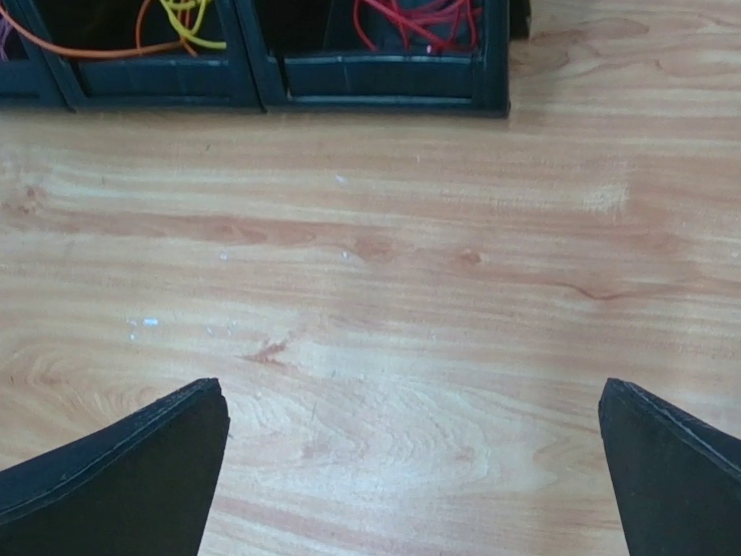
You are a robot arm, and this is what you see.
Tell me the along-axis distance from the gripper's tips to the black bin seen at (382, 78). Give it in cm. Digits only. 18.6
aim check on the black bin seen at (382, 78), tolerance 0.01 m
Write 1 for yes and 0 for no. 0
